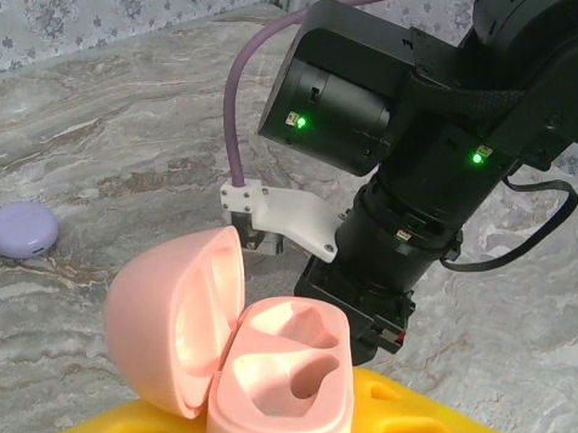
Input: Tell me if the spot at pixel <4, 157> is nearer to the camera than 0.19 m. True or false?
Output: false
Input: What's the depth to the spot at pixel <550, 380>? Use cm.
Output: 39.3 cm
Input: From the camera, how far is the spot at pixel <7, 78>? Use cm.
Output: 49.3 cm
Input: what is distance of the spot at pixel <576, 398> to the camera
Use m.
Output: 0.387 m
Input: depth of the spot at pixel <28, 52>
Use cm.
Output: 53.7 cm
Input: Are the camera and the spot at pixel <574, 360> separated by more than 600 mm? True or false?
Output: false
